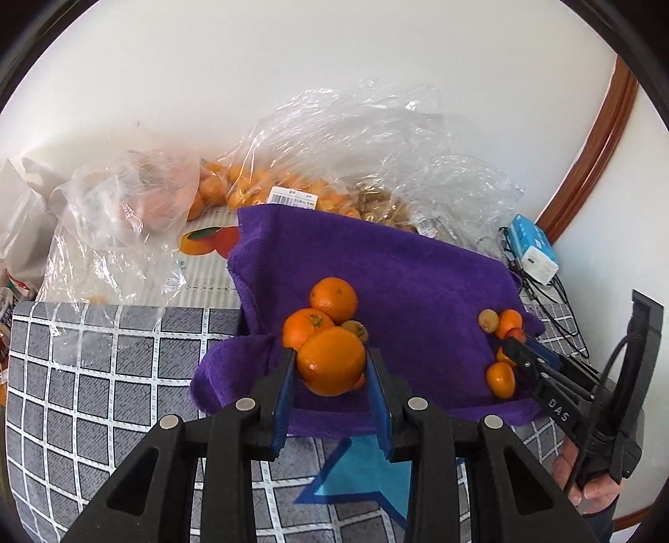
- How wide must the gripper open to fit around the orange at x=330, y=359 in centimetres? Number only.
= 3.0
- Which is farther out, the purple towel at x=423, y=291 or the orange at x=330, y=359?
= purple towel
